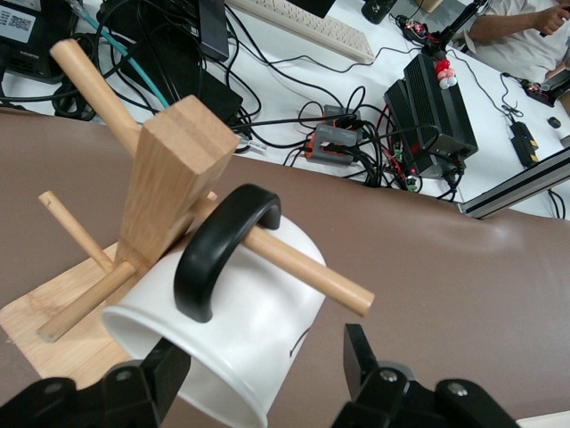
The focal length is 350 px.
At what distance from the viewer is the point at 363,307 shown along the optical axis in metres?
0.128

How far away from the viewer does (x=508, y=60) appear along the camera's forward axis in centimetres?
159.5

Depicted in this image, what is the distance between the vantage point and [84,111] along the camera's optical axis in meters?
0.473

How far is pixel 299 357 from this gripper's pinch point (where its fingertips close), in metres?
0.329

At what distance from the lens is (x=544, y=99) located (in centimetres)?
146.3

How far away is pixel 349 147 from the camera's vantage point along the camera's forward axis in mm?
656

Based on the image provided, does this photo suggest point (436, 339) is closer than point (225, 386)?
No

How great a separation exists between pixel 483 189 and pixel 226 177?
0.715 metres

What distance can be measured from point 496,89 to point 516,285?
2.792 ft

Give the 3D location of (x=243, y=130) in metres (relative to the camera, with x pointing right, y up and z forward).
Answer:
(-0.077, 0.151, 0.599)

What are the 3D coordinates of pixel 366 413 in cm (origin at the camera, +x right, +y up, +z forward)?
(2.0, -5.0, 8.7)

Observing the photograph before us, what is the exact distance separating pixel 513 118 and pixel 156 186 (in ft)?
4.734

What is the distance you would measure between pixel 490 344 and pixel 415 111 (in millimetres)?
502

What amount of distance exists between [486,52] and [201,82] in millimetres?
1630

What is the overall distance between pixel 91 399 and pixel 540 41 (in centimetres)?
206.8

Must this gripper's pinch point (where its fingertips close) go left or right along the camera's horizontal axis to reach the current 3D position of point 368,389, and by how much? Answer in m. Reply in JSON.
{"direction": "right", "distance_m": 0.035}

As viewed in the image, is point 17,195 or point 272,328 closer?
point 272,328

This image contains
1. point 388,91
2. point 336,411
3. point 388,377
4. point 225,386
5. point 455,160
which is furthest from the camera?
point 388,91

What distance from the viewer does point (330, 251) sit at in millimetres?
571

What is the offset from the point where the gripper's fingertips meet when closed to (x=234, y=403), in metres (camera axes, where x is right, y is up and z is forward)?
(-0.017, -0.033, 0.011)

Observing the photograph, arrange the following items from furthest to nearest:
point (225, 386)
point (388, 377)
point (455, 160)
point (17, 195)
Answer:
point (455, 160), point (17, 195), point (225, 386), point (388, 377)

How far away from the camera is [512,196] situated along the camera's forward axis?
0.713 meters

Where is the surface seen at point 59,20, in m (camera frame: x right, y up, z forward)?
(-0.326, 0.282, 0.489)

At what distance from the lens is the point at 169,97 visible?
1.736ft

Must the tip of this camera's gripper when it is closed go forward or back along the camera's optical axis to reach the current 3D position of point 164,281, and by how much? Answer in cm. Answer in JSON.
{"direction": "back", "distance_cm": 1.9}

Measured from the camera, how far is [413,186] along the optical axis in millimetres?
755

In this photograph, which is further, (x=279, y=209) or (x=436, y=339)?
(x=436, y=339)
